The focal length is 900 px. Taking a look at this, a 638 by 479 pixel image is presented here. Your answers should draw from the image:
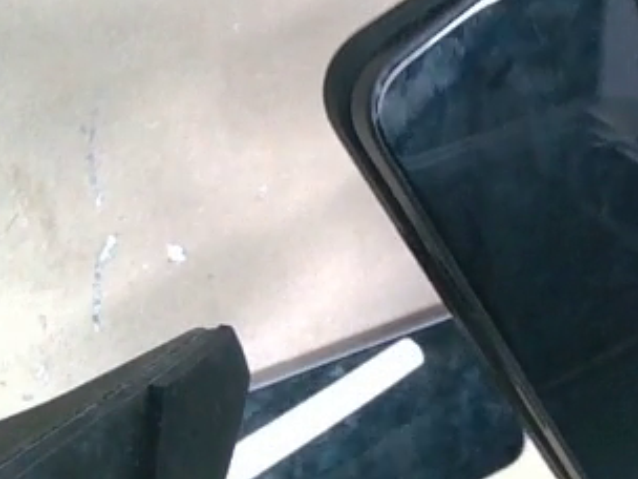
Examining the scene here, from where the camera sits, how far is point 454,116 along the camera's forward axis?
0.17 m

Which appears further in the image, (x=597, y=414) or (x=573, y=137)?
(x=597, y=414)

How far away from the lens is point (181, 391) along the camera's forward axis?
13.1cm

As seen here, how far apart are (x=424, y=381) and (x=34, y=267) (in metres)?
0.15

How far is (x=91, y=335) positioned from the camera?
1.004 feet

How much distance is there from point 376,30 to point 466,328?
6.8cm

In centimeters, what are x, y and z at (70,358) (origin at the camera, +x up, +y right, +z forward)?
(-3.6, -7.3, 30.3)

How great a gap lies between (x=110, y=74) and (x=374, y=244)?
11.4cm

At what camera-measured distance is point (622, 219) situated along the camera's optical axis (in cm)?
20.2

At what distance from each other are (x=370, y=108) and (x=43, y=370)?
17.1cm

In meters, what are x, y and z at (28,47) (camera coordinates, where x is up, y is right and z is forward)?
(0.058, -0.084, 0.297)

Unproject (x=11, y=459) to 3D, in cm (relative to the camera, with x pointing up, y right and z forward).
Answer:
(-2.2, -2.9, 10.1)

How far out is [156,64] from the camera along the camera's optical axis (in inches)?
12.42

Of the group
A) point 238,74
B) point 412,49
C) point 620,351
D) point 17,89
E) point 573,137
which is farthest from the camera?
point 238,74

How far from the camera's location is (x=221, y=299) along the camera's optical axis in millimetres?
327

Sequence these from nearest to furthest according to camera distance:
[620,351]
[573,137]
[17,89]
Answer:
[573,137]
[620,351]
[17,89]

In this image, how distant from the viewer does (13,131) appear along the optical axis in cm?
29.5

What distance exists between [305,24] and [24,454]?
0.26 meters

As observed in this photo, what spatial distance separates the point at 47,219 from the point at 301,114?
0.09 m

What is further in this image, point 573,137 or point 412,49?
point 573,137

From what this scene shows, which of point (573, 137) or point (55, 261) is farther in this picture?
point (55, 261)

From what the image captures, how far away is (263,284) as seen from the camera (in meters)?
0.34

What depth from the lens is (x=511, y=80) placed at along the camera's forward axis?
0.583ft
